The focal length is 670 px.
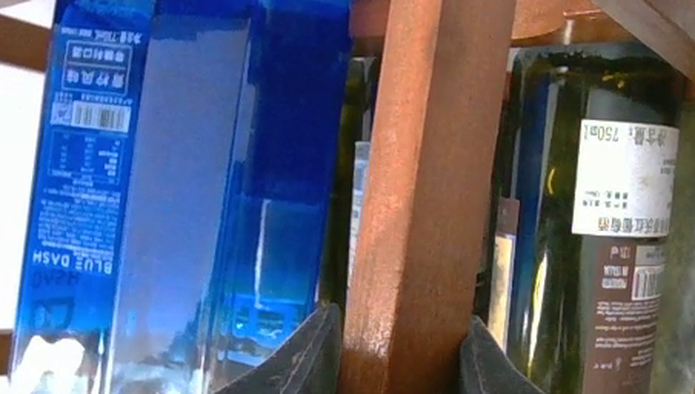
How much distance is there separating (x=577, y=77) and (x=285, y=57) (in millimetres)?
109

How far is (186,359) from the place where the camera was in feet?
0.812

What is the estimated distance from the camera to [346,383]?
0.113 m

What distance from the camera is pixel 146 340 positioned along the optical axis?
259 mm

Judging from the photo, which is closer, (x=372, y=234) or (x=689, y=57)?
(x=372, y=234)

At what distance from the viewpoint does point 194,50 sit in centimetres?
25.7

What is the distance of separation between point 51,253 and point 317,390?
0.232 metres

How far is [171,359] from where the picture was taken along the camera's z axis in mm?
251

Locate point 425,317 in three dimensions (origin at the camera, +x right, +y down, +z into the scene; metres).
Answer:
(0.014, 0.021, 0.114)

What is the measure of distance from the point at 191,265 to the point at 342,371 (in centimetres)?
14.8

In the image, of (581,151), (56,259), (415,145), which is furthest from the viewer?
(56,259)

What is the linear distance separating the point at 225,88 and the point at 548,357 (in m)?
0.158

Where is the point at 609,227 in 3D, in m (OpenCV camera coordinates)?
(0.100, 0.011, 0.245)

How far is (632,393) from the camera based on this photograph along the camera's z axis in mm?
251

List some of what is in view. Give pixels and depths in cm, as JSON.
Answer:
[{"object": "dark green labelled bottle", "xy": [603, 228], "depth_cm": 24.5}, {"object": "blue bottle", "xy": [172, 166], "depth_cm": 25.7}]

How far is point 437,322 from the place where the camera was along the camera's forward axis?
0.116 m

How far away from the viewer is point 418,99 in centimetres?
10.9

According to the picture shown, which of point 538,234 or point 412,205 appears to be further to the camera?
point 538,234
